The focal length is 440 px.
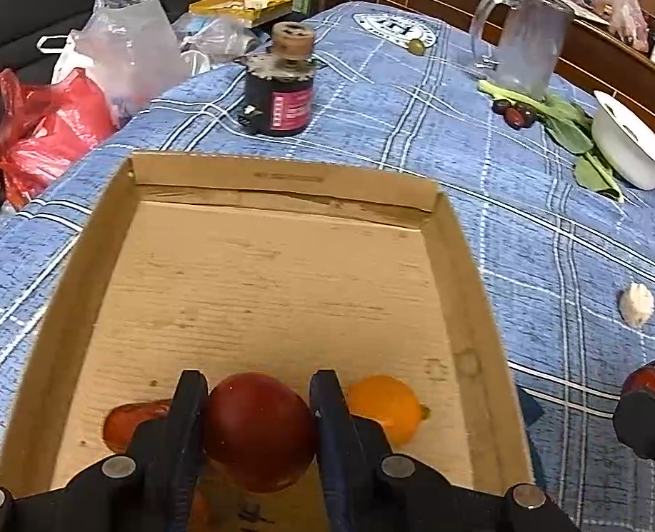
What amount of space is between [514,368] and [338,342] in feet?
0.362

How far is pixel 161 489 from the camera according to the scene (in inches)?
2.80

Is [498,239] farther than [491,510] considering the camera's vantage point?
Yes

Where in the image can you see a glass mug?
(521,41)

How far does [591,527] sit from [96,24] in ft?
2.772

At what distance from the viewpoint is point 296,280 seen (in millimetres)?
248

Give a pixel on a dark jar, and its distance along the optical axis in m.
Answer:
(281,92), 0.321 m

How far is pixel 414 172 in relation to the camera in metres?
0.350

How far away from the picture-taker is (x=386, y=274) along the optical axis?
267 millimetres

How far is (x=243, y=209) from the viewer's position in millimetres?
280

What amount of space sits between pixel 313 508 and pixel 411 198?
19.6cm

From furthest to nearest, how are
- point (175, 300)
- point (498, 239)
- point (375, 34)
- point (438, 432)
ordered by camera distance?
point (375, 34)
point (498, 239)
point (175, 300)
point (438, 432)

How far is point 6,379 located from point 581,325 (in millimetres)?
352

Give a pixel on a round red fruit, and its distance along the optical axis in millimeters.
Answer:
(261,429), 97 millimeters

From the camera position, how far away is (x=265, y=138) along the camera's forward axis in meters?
0.347

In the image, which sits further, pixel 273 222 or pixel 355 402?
pixel 273 222

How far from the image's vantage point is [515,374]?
9.43 inches

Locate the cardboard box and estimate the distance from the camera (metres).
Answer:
(278, 181), 0.269 metres

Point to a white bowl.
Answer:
[628,150]

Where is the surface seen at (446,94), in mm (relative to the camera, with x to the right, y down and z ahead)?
(140, -191, 460)

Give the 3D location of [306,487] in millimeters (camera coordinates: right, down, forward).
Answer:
(-6, 94, 171)

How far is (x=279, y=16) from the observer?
1.062 meters
